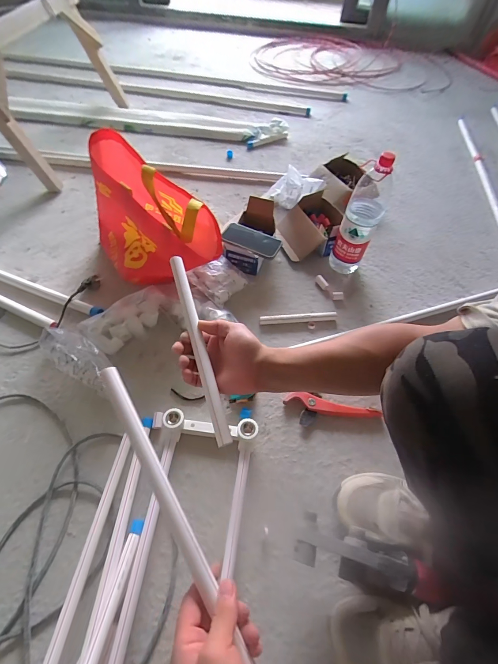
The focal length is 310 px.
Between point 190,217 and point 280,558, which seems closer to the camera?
point 280,558

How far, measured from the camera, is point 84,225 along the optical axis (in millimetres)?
1008

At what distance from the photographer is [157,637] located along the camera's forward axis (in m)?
0.484

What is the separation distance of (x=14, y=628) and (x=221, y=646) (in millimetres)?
424

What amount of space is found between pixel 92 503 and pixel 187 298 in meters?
0.429

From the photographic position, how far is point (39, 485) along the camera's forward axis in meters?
0.584

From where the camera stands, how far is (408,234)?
1012 millimetres

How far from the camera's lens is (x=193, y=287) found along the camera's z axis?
31.76 inches

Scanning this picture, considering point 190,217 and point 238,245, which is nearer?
point 190,217

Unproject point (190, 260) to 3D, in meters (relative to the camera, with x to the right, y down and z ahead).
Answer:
(-0.135, -0.167, 0.725)

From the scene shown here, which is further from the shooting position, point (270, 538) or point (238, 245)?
point (238, 245)

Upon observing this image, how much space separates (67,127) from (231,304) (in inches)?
43.78

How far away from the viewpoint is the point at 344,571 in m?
0.485

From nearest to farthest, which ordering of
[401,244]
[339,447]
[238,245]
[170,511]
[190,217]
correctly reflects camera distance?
1. [170,511]
2. [339,447]
3. [190,217]
4. [238,245]
5. [401,244]

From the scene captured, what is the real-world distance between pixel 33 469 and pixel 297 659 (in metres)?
0.557

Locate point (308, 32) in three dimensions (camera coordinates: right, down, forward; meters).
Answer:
(0.392, -1.963, 2.039)

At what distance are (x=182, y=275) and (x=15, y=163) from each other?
1.100m

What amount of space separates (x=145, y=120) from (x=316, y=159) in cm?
73.3

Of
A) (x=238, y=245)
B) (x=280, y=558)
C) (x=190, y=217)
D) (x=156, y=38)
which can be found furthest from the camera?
(x=156, y=38)

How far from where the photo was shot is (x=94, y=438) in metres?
0.626

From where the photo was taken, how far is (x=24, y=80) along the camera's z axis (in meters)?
1.488

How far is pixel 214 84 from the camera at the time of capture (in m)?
1.552

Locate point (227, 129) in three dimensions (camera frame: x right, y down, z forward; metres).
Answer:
(-0.092, -0.850, 1.304)
